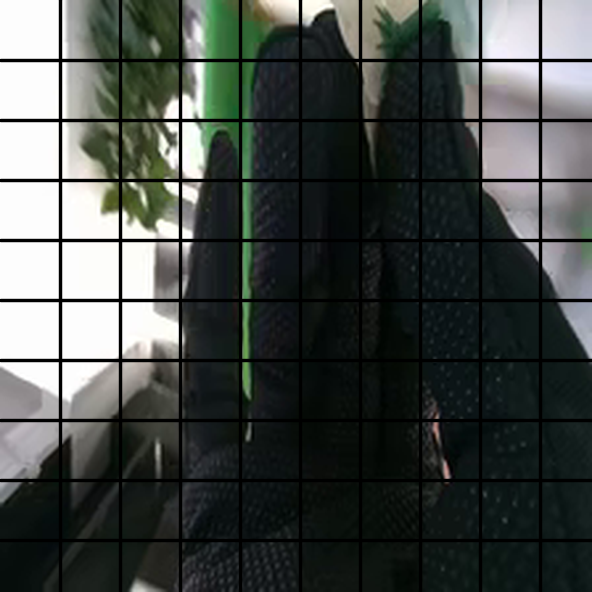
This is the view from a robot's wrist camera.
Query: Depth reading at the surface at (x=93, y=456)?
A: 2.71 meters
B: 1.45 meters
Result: A
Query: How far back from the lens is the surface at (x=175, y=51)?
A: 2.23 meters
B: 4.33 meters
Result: A
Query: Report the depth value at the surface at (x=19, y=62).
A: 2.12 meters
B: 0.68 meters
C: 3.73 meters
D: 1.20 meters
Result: A
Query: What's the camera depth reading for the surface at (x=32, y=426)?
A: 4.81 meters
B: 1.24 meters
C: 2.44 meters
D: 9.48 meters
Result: C
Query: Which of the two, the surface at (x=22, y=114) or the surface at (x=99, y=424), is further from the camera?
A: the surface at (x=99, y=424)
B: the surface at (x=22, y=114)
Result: A
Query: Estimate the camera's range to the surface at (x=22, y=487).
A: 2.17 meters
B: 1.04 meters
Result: A
